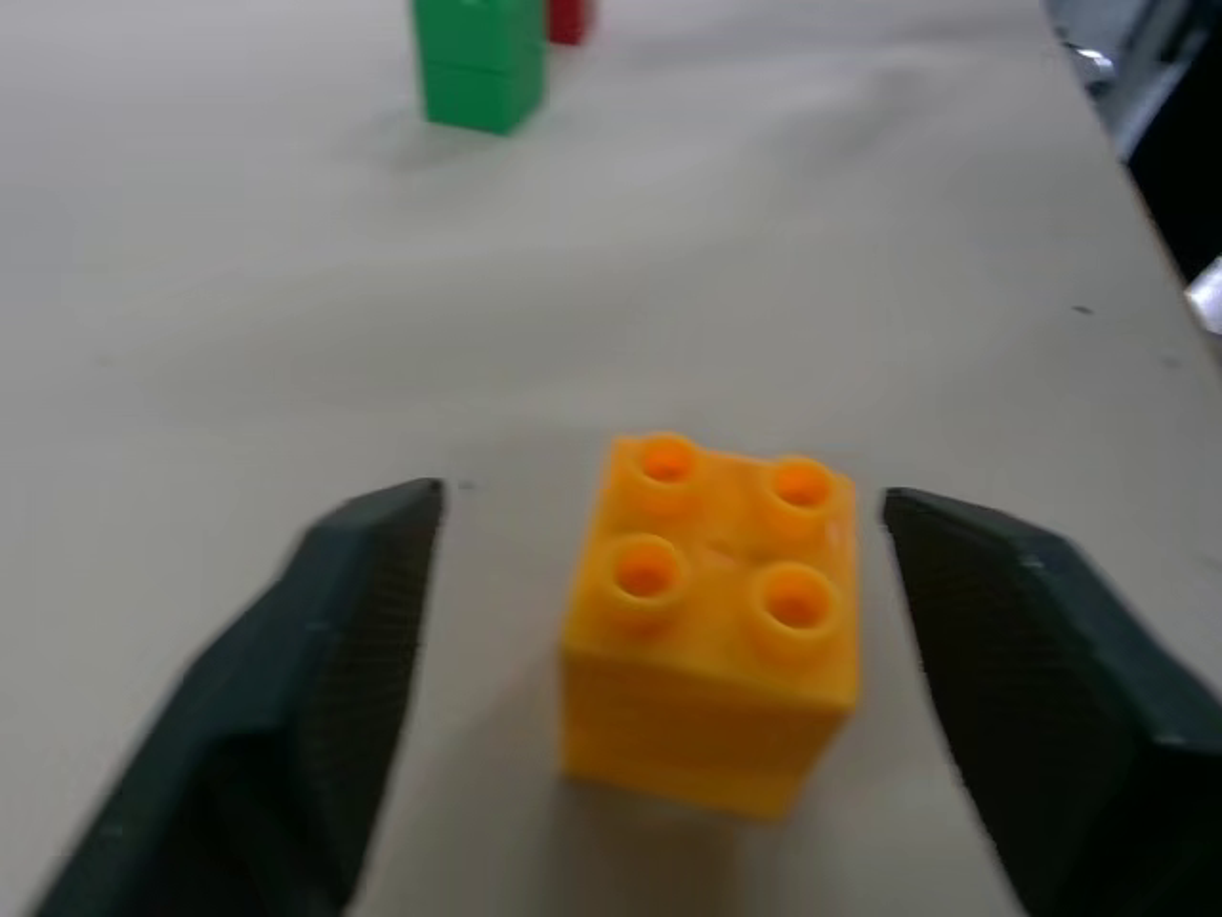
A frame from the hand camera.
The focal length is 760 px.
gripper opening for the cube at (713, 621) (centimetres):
3
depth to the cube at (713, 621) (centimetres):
9
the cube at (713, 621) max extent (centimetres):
5
